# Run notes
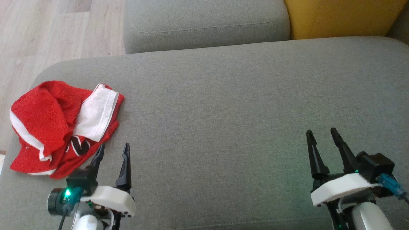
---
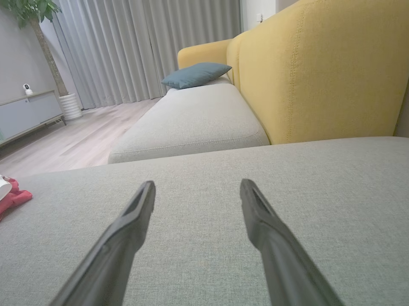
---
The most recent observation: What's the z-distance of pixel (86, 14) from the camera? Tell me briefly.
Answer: From the lens, pixel (86, 14) is about 334.2 cm away.
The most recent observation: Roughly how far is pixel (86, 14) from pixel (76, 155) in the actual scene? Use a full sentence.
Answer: Measured point to point, pixel (86, 14) and pixel (76, 155) are 285.7 cm apart.
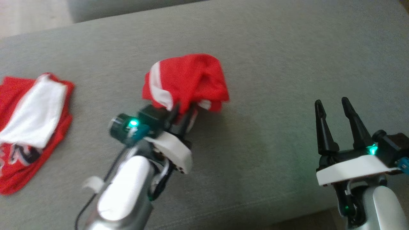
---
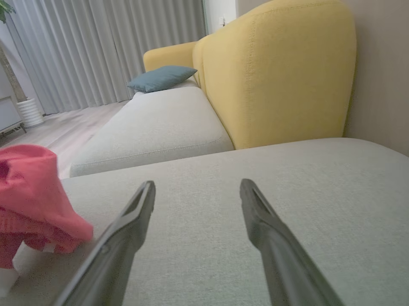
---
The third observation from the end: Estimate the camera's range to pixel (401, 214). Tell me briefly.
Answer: Measured from the camera, pixel (401, 214) is 24.5 cm away.
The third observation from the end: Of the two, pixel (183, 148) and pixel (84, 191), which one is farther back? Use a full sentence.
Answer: Out of pixel (183, 148) and pixel (84, 191), the one further from the camera is pixel (183, 148).
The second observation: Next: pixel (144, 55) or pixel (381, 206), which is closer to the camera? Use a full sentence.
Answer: The nearer to the camera, of pixel (144, 55) and pixel (381, 206), is pixel (381, 206).
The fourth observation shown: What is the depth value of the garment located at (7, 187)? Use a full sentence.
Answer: The distance between the lens and the garment located at (7, 187) is 16.2 cm.
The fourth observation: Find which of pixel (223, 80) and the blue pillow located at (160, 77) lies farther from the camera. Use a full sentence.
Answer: Between pixel (223, 80) and the blue pillow located at (160, 77), the one lying at greater depth is the blue pillow located at (160, 77).
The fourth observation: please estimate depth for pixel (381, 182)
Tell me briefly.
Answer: The distance from the camera to pixel (381, 182) is 32.5 cm.
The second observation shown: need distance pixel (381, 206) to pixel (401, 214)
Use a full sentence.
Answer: The vector from pixel (381, 206) to pixel (401, 214) has a length of 2.0 cm.
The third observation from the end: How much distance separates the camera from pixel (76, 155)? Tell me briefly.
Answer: Measured from the camera, pixel (76, 155) is 172.4 cm away.
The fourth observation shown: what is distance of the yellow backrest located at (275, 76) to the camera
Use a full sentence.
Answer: The depth at the yellow backrest located at (275, 76) is 54.5 cm.
